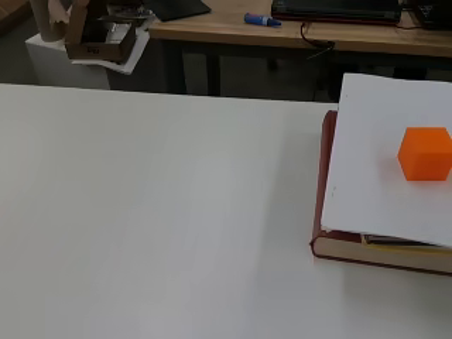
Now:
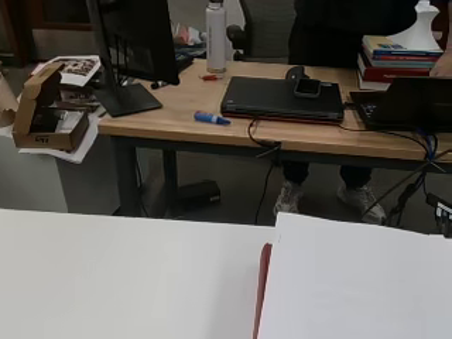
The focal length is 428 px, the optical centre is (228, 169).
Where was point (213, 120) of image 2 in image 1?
[264, 22]
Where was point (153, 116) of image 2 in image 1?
[202, 20]
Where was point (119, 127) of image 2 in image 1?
[170, 30]
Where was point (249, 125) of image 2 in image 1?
[301, 26]
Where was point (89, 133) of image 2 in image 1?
[137, 46]
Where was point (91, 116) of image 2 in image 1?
[137, 30]
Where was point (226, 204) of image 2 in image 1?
hidden
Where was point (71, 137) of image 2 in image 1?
[121, 48]
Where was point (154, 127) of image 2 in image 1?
[205, 30]
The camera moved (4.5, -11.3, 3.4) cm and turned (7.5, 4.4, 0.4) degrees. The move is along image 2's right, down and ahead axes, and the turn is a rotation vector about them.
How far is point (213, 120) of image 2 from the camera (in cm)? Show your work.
Same point in image 1: (264, 22)
Lens distortion: small
Corrected for the turn = (264, 22) rotated by (-7.5, -4.4, -0.4) degrees = (230, 83)
Parallax in y = 83 - 120 = -37 px
Pixels from centre = 83 - 169 = -86 px
Depth = (focal length * move down - pixels from centre * move ahead) / parallax = (428 * (-11.3) - (-86) * 3.4) / (-37) = (-4836.4 - (-292.4)) / (-37) = -4544 / (-37) = 122.8 cm
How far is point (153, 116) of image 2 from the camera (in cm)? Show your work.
Same point in image 1: (202, 20)
Lens distortion: small
Corrected for the turn = (202, 20) rotated by (-7.5, -4.4, -0.4) degrees = (169, 80)
Parallax in y = 80 - 116 = -36 px
Pixels from centre = 80 - 169 = -89 px
Depth = (focal length * move down - pixels from centre * move ahead) / parallax = (428 * (-11.3) - (-89) * 3.4) / (-36) = (-4836.4 - (-302.6)) / (-36) = -4533.8 / (-36) = 125.9 cm
